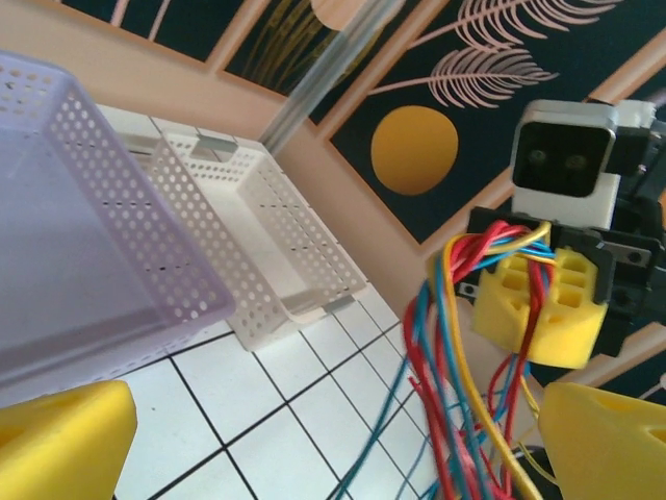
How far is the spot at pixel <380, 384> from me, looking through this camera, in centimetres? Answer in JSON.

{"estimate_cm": 60.7}

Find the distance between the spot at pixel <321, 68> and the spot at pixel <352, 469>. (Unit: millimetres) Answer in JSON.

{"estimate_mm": 756}

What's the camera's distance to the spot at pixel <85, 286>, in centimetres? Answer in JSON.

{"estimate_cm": 37.9}

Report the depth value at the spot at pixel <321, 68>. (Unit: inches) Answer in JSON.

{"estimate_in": 34.2}

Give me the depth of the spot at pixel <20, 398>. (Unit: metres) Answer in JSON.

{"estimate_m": 0.222}

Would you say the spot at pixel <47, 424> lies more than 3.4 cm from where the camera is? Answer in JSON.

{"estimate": true}

